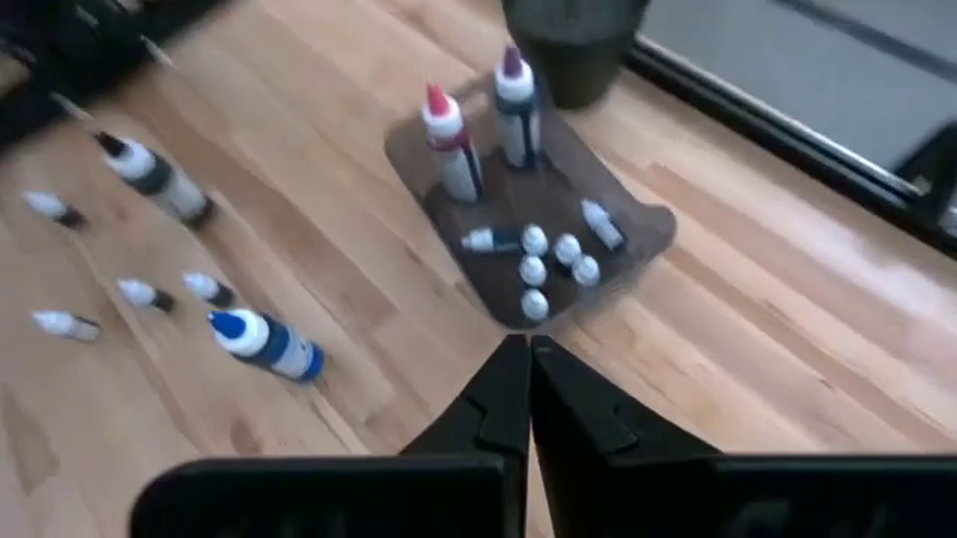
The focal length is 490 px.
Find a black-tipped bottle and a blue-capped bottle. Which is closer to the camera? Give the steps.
Black-tipped bottle: pixel (157, 180), depth ≈ 39.5 cm
Blue-capped bottle: pixel (260, 341), depth ≈ 30.9 cm
Compare the depths: 30.9 < 39.5
Answer: blue-capped bottle
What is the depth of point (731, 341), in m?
0.361
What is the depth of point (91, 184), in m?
0.493
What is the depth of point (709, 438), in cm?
33.7
